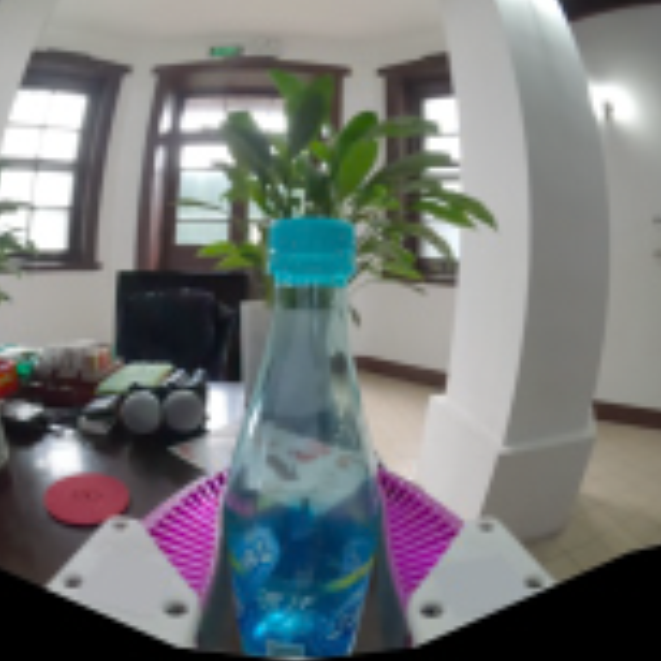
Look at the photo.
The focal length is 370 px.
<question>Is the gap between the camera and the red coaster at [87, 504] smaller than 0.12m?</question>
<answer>No</answer>
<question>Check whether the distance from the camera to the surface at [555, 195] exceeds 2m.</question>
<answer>No</answer>
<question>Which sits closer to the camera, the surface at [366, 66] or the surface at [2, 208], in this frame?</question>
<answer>The surface at [2, 208]</answer>
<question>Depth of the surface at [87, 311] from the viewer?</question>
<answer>3.08m</answer>
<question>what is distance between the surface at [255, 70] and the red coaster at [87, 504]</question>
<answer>3.75m</answer>
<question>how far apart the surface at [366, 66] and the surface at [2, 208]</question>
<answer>3.57m</answer>
